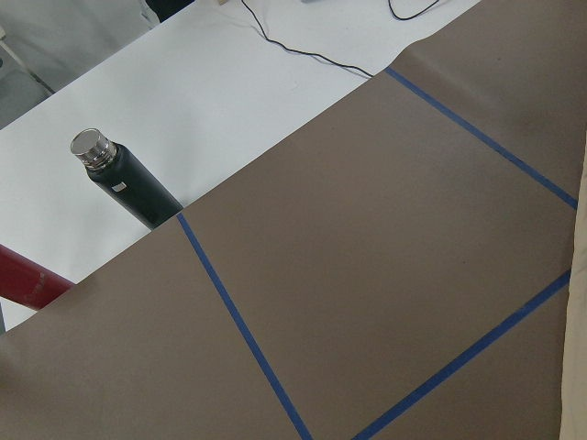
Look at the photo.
* **the point at (321,32) depth from viewpoint:** 930 millimeters
* **the point at (429,408) depth from viewpoint:** 435 millimeters
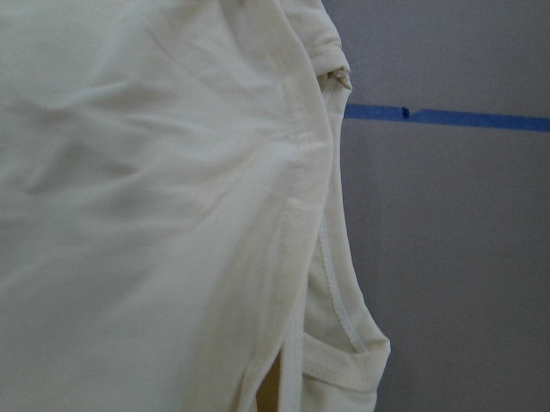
* **the point at (487,278) depth from viewpoint:** 221 millimeters
* **the point at (161,162) depth from viewpoint:** 196 millimeters
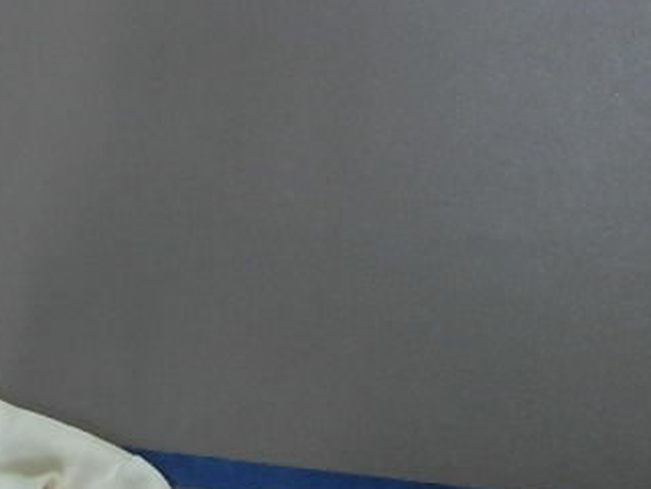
* **the point at (57,61) depth from viewpoint:** 329 millimeters
* **the point at (536,477) depth from viewpoint:** 270 millimeters
